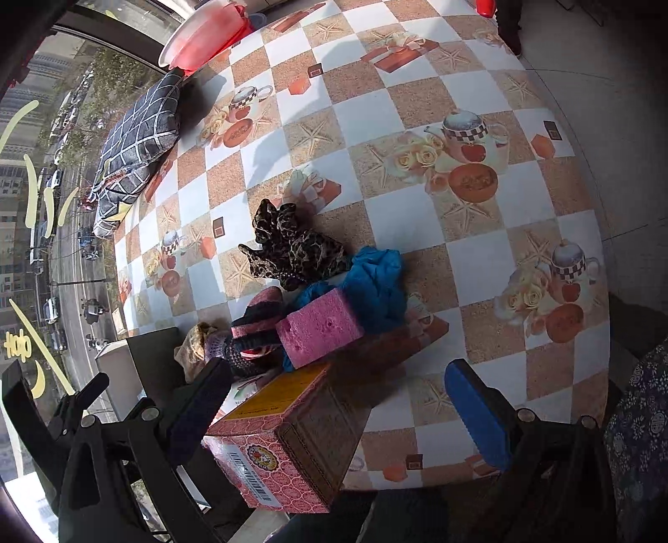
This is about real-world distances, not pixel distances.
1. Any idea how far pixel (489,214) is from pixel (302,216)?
approximately 0.193 m
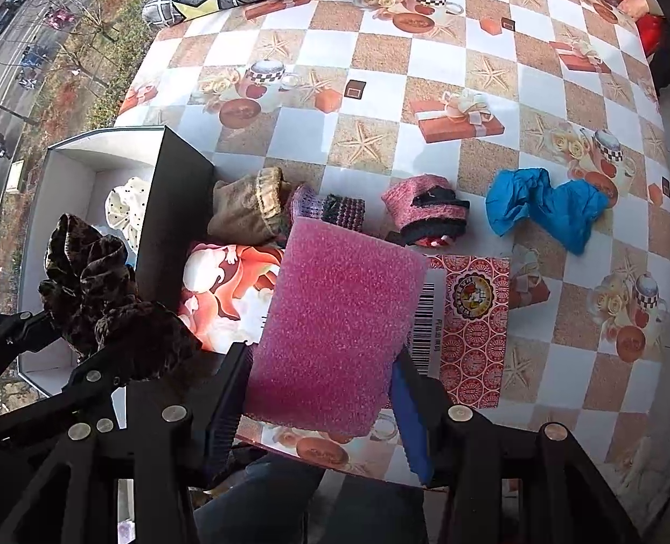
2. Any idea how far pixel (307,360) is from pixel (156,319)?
approximately 0.094 m
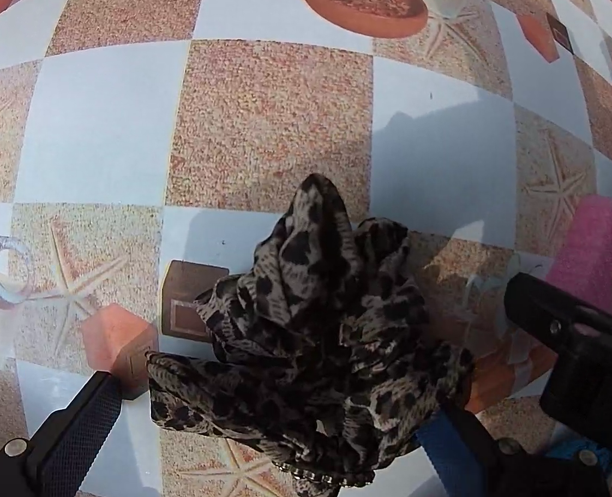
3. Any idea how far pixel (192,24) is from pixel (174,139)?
approximately 0.048 m
